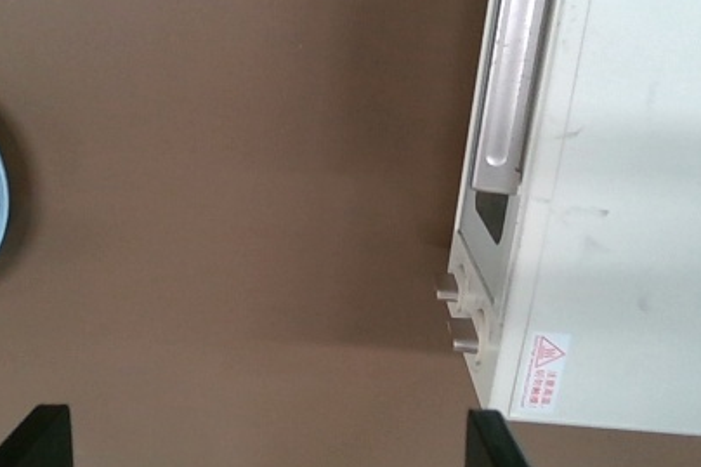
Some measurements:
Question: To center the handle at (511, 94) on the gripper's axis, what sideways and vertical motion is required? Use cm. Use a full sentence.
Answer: Aligning the claw with the handle at (511, 94) in the gripper's own frame takes 11.1 cm to the right and 7.2 cm up.

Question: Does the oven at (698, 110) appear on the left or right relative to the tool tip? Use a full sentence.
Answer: In this image, the oven at (698, 110) sits on the gripper's right.

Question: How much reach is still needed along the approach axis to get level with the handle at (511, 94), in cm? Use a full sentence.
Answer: Along the gripper's pointing direction, the handle at (511, 94) lies ahead of the fingertips by 22.2 cm.

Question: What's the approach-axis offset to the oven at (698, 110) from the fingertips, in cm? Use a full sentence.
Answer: Along the tool axis, the oven at (698, 110) sits beyond the tool tip by 20.5 cm.

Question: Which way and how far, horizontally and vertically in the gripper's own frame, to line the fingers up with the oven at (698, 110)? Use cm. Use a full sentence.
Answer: Aligning the claw with the oven at (698, 110) in the gripper's own frame takes 20.6 cm to the right and 6.4 cm up.

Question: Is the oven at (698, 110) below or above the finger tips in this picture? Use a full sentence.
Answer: The oven at (698, 110) appears above the finger tips in the picture.

